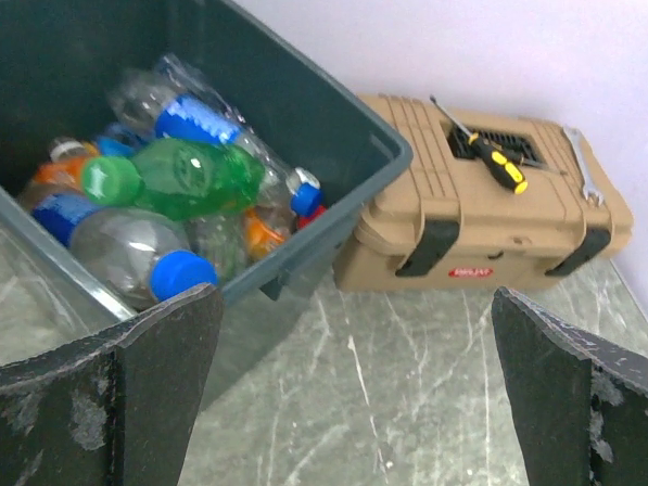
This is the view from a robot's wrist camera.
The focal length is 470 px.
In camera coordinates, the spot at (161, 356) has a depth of 11.2 centimetres.
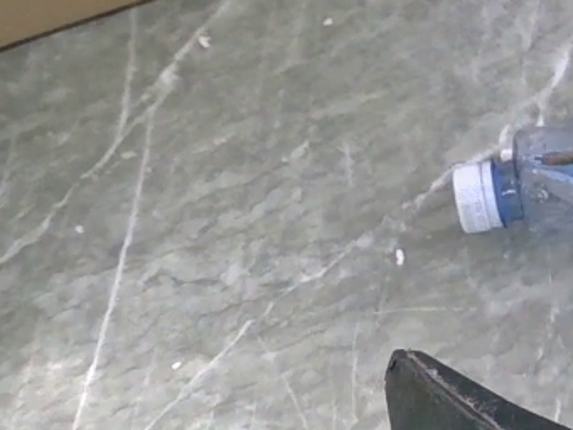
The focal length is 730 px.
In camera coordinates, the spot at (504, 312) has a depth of 35.7 centimetres.
